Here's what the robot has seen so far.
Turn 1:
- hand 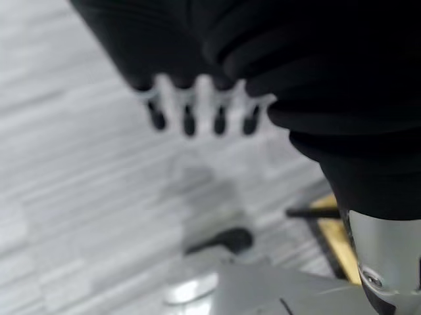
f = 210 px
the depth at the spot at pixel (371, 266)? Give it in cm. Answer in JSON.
{"answer_cm": 13.6}
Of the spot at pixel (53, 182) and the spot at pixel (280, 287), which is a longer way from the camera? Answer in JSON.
{"answer": "spot at pixel (53, 182)"}
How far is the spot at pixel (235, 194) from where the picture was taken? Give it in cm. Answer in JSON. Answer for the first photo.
{"answer_cm": 52.8}
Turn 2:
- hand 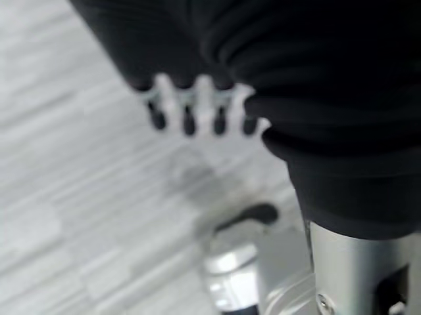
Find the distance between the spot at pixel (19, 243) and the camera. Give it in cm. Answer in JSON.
{"answer_cm": 46.2}
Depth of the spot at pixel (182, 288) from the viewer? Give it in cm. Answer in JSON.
{"answer_cm": 46.3}
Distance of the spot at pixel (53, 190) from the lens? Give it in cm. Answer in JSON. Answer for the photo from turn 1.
{"answer_cm": 48.4}
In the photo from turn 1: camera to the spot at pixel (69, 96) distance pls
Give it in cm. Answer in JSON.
{"answer_cm": 55.0}
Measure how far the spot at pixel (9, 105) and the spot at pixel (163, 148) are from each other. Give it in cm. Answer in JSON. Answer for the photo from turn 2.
{"answer_cm": 42.3}
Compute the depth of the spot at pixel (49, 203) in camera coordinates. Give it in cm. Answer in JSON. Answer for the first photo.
{"answer_cm": 47.5}
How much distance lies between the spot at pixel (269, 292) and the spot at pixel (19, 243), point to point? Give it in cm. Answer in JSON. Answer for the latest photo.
{"answer_cm": 55.7}
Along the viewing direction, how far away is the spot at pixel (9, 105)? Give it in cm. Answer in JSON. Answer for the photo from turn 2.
{"answer_cm": 54.2}
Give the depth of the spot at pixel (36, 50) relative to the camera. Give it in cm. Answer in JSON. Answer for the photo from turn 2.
{"answer_cm": 58.9}
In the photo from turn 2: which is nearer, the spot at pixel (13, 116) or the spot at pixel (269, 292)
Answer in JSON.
{"answer": "spot at pixel (269, 292)"}
